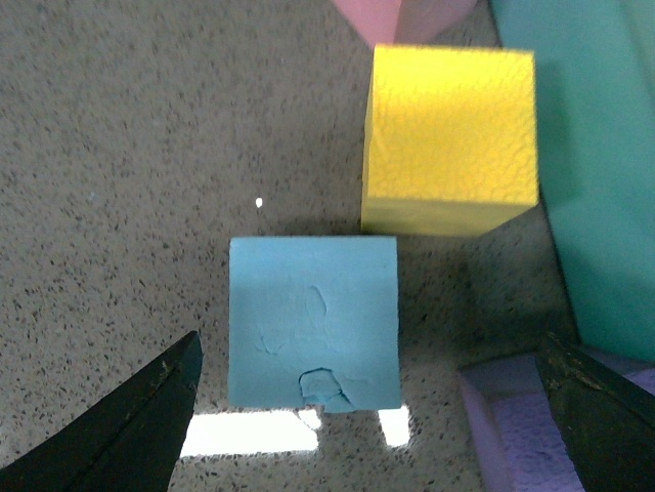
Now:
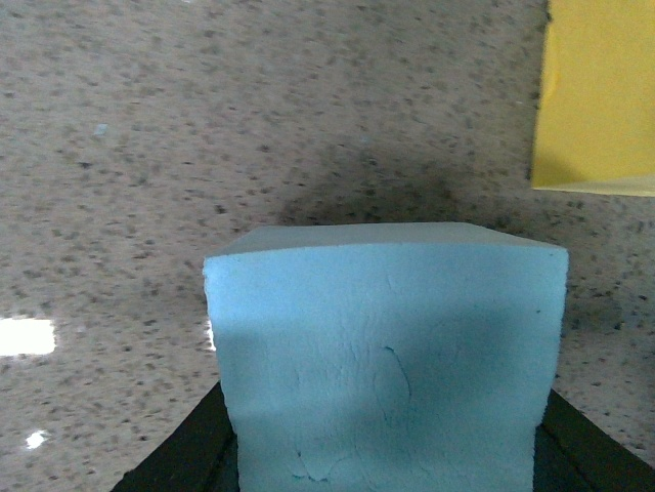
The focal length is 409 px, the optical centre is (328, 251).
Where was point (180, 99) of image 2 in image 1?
[145, 178]
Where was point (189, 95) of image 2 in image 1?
[151, 175]
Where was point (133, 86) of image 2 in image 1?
[116, 170]
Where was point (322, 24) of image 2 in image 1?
[233, 136]
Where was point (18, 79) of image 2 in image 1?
[44, 165]
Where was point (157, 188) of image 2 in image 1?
[125, 231]
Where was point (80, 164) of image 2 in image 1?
[76, 216]
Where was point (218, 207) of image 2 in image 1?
[163, 243]
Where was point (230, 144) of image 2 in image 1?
[174, 204]
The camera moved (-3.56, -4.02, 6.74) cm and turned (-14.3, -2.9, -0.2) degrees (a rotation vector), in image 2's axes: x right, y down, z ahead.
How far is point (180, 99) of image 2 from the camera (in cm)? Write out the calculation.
Match in image 1: (145, 178)
Lens distortion: small
With the camera's turn undone = (145, 178) rotated by (14.3, 2.9, 0.2) degrees = (156, 68)
Disparity in y = 68 − 99 = -31 px
Pixels from centre = 68 − 251 = -183 px
Depth = (focal length × move down − pixels from centre × move ahead) / disparity = (409 × (-4.02) − (-183) × 6.74) / (-31) = (-1644.18 − (-1233.42)) / (-31) = -410.76 / (-31) = 13.3 cm
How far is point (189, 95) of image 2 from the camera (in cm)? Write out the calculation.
Match in image 1: (151, 175)
Lens distortion: small
With the camera's turn undone = (151, 175) rotated by (14.3, 2.9, 0.2) degrees = (162, 64)
Disparity in y = 64 − 95 = -31 px
Pixels from centre = 64 − 251 = -187 px
Depth = (focal length × move down − pixels from centre × move ahead) / disparity = (409 × (-4.02) − (-187) × 6.74) / (-31) = (-1644.18 − (-1260.38)) / (-31) = -383.8 / (-31) = 12.4 cm
